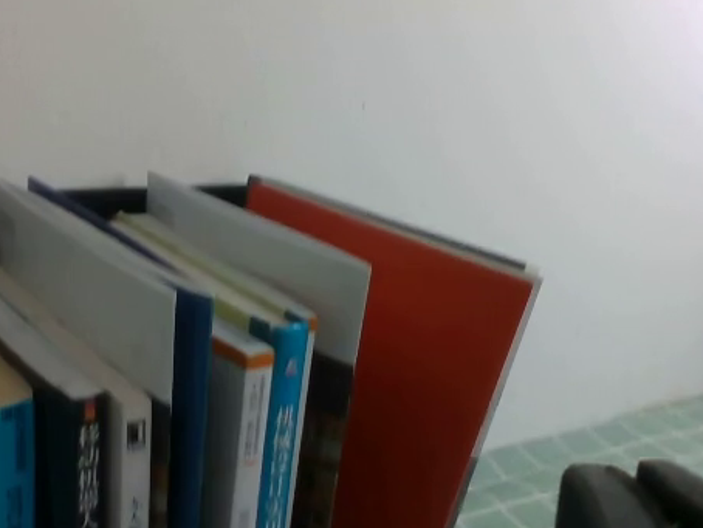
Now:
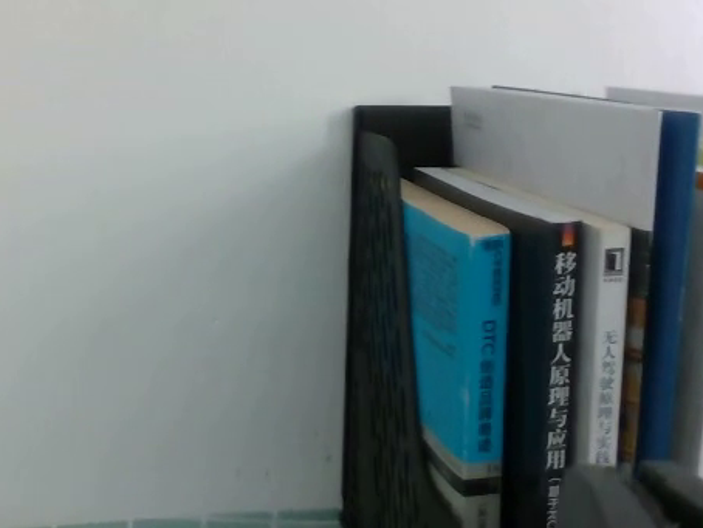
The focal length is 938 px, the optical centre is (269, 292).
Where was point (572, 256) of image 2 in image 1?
[95, 428]
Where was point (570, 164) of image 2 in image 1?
[97, 309]
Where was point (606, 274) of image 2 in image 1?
[129, 446]
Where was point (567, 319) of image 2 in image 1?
[93, 488]
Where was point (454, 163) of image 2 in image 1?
out of view
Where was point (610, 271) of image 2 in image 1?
[133, 442]
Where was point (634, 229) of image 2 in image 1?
[154, 402]
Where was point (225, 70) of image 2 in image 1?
out of view
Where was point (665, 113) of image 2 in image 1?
[179, 293]
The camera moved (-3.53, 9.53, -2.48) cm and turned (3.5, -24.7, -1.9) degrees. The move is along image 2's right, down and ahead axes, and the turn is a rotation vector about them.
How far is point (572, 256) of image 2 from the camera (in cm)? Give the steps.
Match in image 1: (95, 428)
Lens distortion: small
Corrected for the turn = (95, 428) rotated by (-3.5, 24.7, 1.9) degrees = (501, 491)
Disparity in y = 491 - 256 = 235 px
Pixels from centre = 491 - 292 = 199 px
Depth = (focal length * move down - pixels from centre * move ahead) / disparity = (938 * 9.53 - 199 * (-2.48)) / 235 = (8939.14 - (-493.52)) / 235 = 9432.66 / 235 = 40.1 cm
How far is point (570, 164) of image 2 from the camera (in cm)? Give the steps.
Match in image 1: (97, 309)
Lens distortion: small
Corrected for the turn = (97, 309) rotated by (-3.5, 24.7, 1.9) degrees = (507, 369)
Disparity in y = 369 - 164 = 205 px
Pixels from centre = 369 - 292 = 77 px
Depth = (focal length * move down - pixels from centre * move ahead) / disparity = (938 * 9.53 - 77 * (-2.48)) / 205 = (8939.14 - (-190.96)) / 205 = 9130.1 / 205 = 44.5 cm
